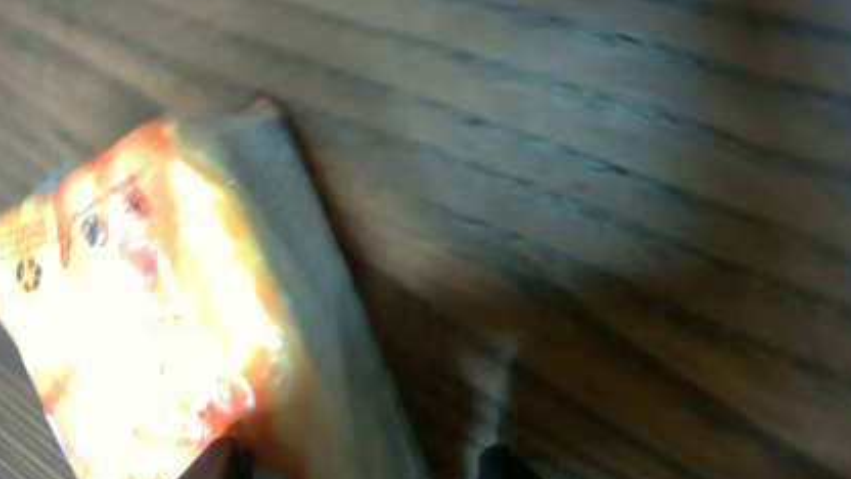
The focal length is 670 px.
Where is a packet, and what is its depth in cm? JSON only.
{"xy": [162, 277], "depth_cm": 8.8}
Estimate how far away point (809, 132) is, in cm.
7.2
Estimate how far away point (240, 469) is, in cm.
8.7
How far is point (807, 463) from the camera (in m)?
0.082
